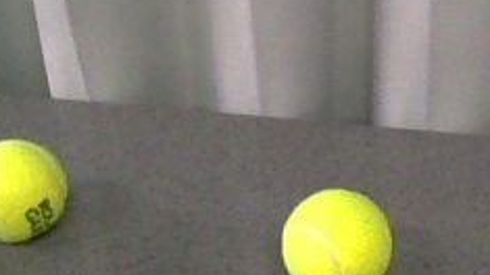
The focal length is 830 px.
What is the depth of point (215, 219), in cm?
60.2
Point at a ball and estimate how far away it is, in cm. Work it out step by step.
Position in the image: (336, 234)
Opposite edges: (282, 244), (390, 244)
Span in the image = 390 − 282 = 108 px
Physical span ≈ 6.7 cm
Depth = focal length × physical span ÷ span in the image = 830 × 6.7 ÷ 108 = 51.5 cm
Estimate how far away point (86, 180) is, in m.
0.645
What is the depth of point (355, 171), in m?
0.663
